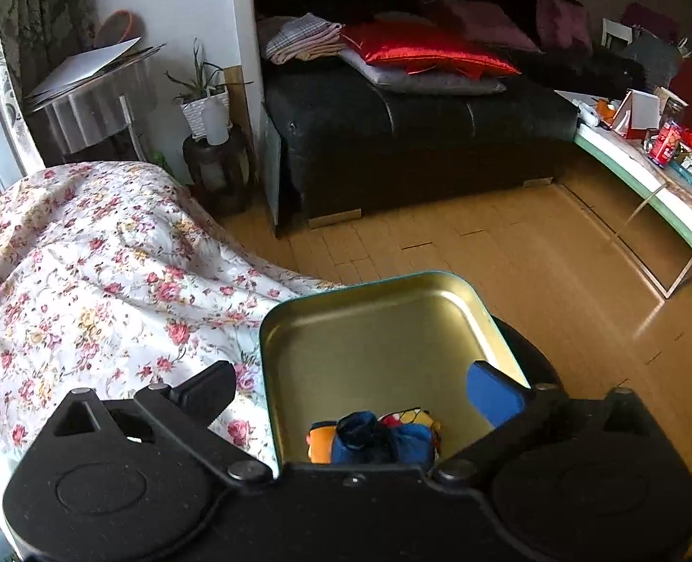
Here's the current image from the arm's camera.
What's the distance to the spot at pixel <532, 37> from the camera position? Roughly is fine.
It's roughly 173 cm from the lens.
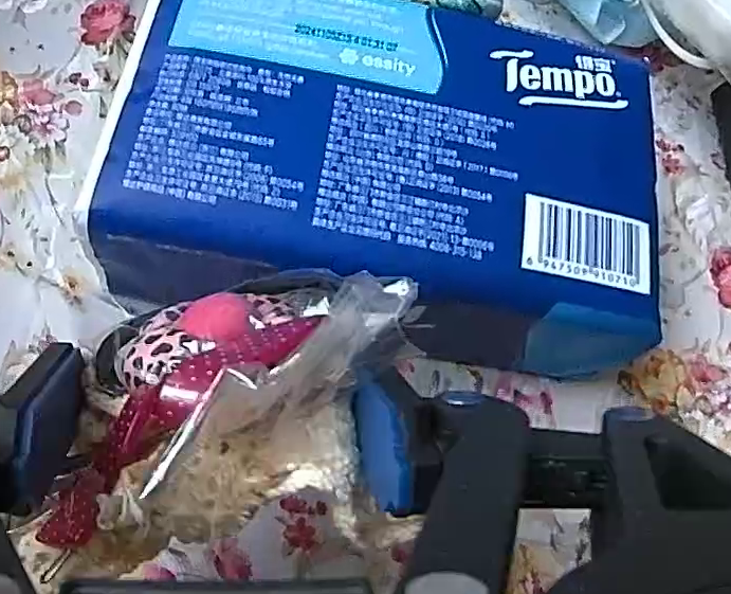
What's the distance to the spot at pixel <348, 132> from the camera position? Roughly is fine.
It's roughly 20 cm from the lens.
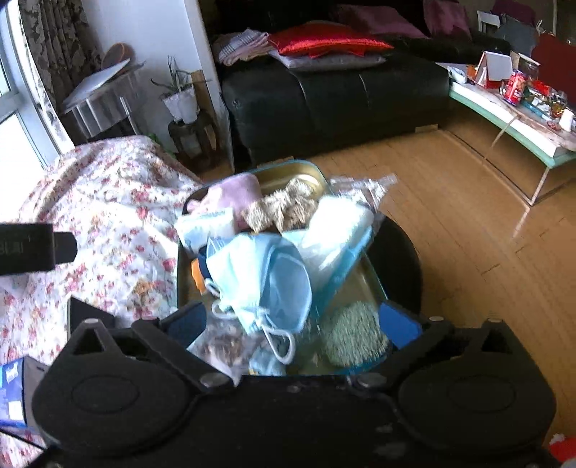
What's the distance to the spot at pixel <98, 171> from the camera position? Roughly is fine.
It's roughly 52 cm from the lens.
